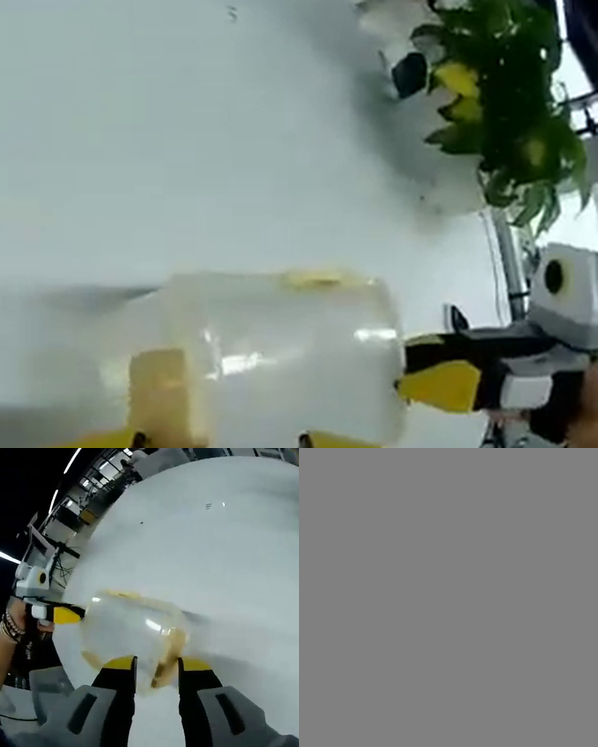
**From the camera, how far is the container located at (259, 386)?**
13.3 cm

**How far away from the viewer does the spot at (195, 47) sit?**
29.2 cm

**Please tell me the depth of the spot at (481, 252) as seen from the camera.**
113.4 cm

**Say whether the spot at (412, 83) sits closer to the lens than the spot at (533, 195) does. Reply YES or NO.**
NO

